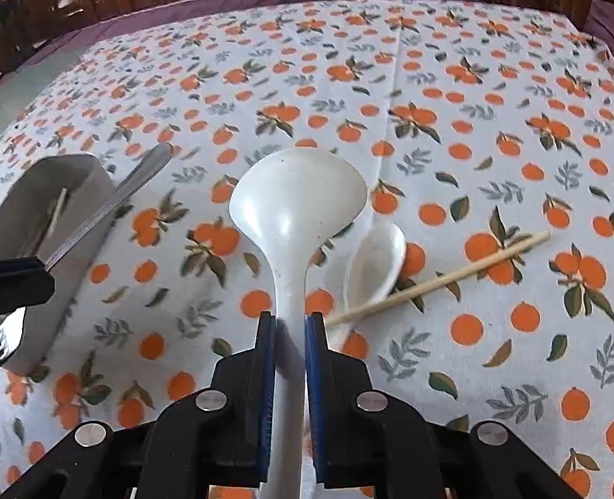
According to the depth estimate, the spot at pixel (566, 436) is 170 millimeters from the camera.
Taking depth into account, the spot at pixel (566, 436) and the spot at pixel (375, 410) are 181 millimeters apart.
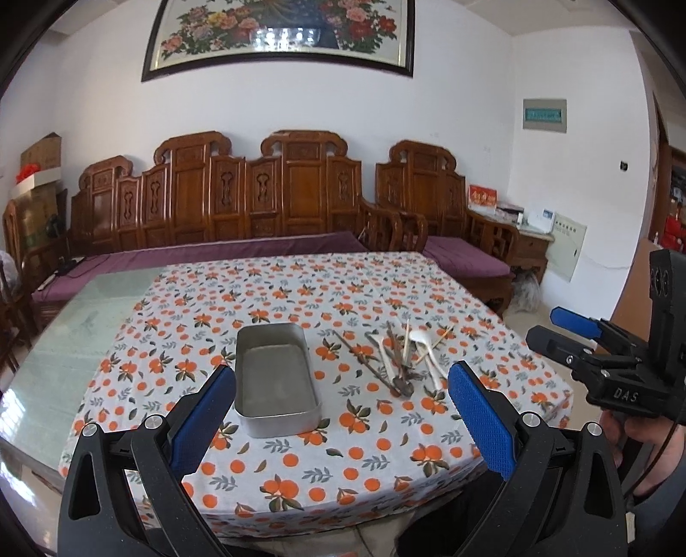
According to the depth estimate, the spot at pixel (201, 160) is 1271 millimeters from the camera.
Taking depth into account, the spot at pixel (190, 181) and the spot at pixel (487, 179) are 2179 millimeters apart.
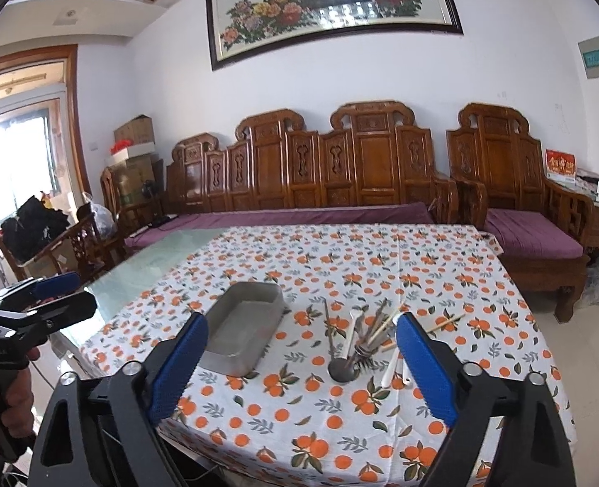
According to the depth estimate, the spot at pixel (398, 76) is 1250 millimeters from the camera.
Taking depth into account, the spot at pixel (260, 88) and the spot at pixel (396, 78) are 932 millimeters apart.
